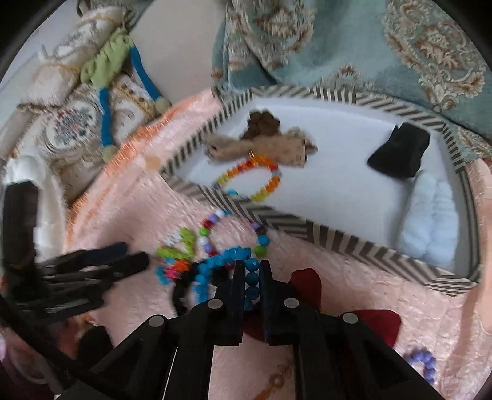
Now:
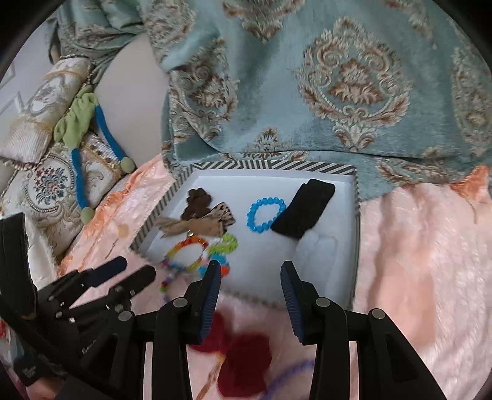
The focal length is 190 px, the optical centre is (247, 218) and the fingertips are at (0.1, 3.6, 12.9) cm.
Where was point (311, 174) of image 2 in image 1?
[401, 119]
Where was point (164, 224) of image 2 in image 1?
[217, 143]
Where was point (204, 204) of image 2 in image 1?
[272, 127]
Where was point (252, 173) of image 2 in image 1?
[331, 106]
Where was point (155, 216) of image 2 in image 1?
[201, 138]
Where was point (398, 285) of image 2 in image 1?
out of view
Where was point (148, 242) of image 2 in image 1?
[189, 168]
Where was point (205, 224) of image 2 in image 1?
[278, 145]
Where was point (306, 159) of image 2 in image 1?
[394, 102]
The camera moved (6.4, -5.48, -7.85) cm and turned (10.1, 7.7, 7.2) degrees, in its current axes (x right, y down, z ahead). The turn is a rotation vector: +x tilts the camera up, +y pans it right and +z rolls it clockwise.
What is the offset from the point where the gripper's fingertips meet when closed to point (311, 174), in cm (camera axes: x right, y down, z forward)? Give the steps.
Match in image 1: (401, 119)
Lens distortion: too large to triangulate
Estimated depth ~ 30.6 cm
Right of the camera ~ 10.8 cm
Down from the camera ~ -7.6 cm
Offset = (right, down, depth) - fingertips = (10.8, -7.6, 30.6) - (0.1, 3.6, 12.9) = (10.7, -11.2, 17.7) cm
Between the fingers? no
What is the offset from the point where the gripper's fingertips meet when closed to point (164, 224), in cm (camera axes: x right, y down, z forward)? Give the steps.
Match in image 1: (217, 143)
Lens distortion: too large to triangulate
Estimated depth ~ 29.5 cm
Right of the camera ~ -13.9 cm
Down from the camera ~ 1.0 cm
Offset = (right, down, depth) - fingertips = (-13.9, 1.0, 29.5) - (0.1, 3.6, 12.9) = (-14.0, -2.6, 16.6) cm
Between the fingers? no
